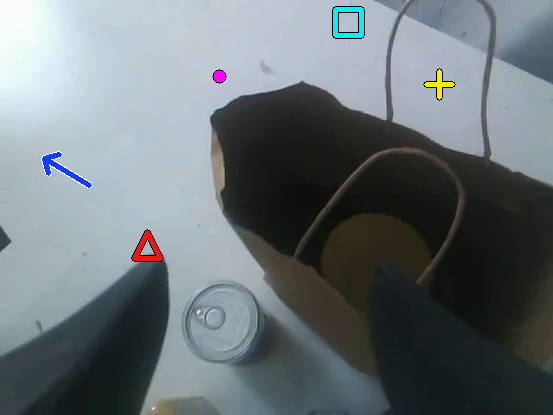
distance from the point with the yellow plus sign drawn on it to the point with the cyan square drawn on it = 18.8 cm
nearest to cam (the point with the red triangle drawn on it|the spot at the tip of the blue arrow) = the point with the red triangle drawn on it
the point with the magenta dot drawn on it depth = 69.7 cm
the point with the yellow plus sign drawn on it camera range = 62.2 cm
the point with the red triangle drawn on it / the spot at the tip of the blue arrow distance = 25.2 cm
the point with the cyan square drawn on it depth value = 70.4 cm
